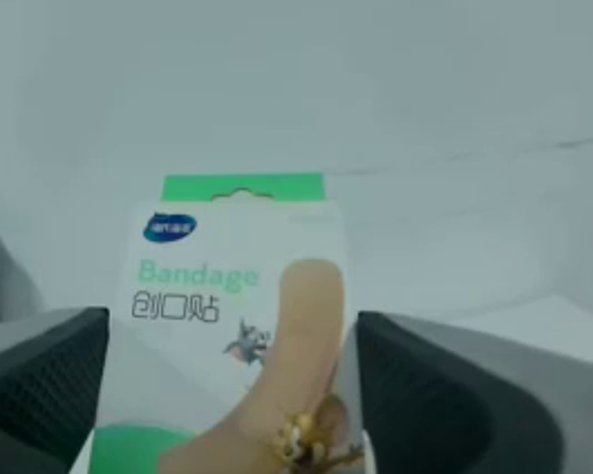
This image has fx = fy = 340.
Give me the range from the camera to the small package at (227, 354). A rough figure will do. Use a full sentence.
Relative to the camera, the small package at (227, 354) sits at a depth of 0.09 m.

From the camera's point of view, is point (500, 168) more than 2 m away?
no

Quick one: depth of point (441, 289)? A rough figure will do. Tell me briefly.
The camera sees point (441, 289) at a depth of 0.69 m.

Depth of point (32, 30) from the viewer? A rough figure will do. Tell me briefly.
The camera sees point (32, 30) at a depth of 0.53 m.

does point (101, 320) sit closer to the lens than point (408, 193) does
yes

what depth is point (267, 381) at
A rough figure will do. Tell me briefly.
The depth at point (267, 381) is 0.09 m.

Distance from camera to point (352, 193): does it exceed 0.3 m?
yes

